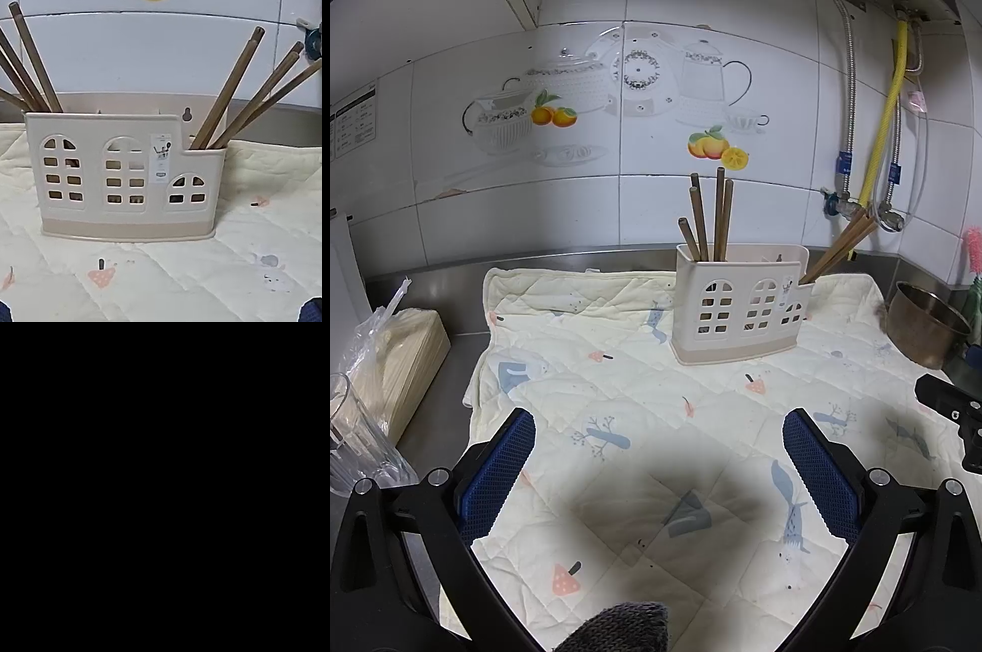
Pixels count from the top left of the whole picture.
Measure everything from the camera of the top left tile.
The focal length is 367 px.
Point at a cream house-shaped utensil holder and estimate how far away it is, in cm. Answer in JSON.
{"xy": [124, 178], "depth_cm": 35.1}
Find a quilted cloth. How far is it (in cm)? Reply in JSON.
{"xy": [130, 303], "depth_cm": 31.8}
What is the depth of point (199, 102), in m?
0.372
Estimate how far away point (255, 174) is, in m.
0.464
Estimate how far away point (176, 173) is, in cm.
35.1
